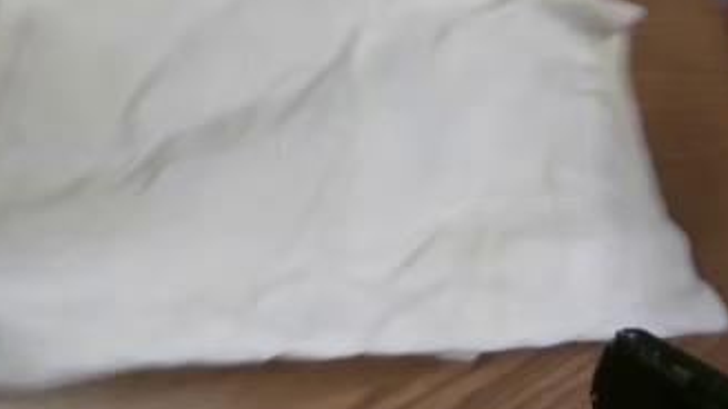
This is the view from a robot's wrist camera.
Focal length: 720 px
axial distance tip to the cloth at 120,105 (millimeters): 219
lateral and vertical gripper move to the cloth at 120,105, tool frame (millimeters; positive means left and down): [+62, +73]
